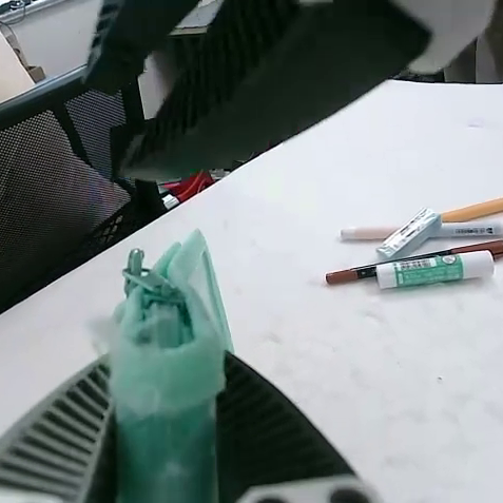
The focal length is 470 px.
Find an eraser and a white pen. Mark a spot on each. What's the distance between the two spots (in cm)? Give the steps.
Eraser: at (424, 226), depth ~ 40.1 cm
White pen: at (472, 229), depth ~ 39.3 cm
Gap across the image ~ 3.6 cm
Depth gap = 40.1 - 39.3 = 0.8 cm
Distance = sqrt(gap across the image**2 + depth gap**2) = sqrt(3.6**2 + 0.8**2) = 3.7 cm
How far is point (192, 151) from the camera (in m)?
0.102
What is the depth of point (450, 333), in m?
0.335
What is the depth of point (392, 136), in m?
0.587
